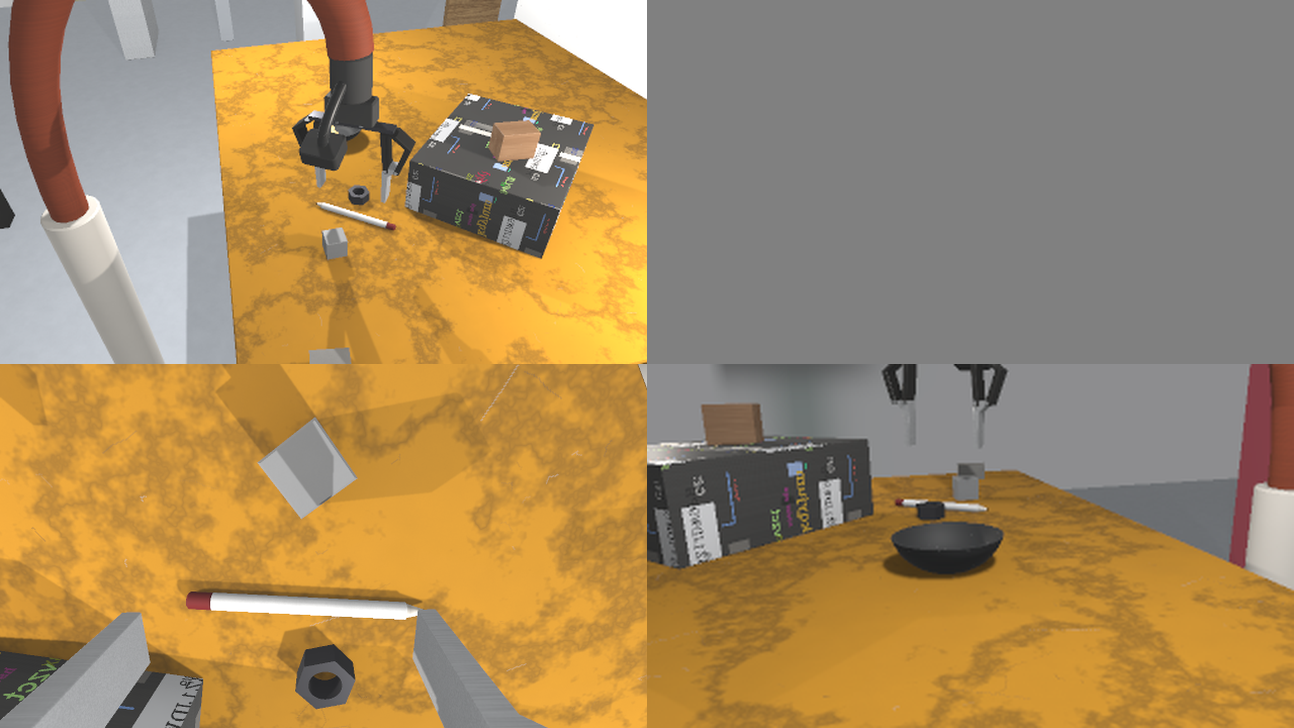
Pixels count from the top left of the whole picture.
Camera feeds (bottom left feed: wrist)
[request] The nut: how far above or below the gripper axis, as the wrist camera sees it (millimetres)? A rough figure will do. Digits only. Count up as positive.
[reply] -86
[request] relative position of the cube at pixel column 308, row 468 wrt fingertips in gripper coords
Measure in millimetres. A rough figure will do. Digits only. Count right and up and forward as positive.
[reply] 9, 53, 48
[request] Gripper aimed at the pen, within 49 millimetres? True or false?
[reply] true
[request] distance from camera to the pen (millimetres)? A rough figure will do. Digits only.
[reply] 193
